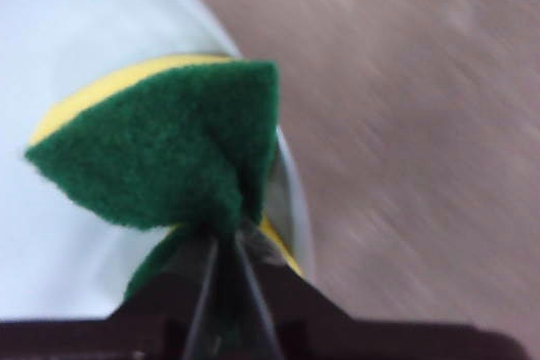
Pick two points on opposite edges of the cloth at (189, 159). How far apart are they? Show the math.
Actual size ≈ 6.1 cm
Endpoints: (75, 201), (277, 127)
Size in the image = √((277 − 75)² + (201 − 127)²) = 215 px
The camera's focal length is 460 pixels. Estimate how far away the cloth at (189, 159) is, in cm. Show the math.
Depth = focal length × actual size / size in the image = 460 × 6.1 / 215 = 13.1 cm
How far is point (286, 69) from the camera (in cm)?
27.0
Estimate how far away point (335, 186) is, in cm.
26.1
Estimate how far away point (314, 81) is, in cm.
27.1
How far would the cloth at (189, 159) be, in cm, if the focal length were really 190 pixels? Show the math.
Depth = focal length × actual size / size in the image = 190 × 6.1 / 215 = 5.4 cm
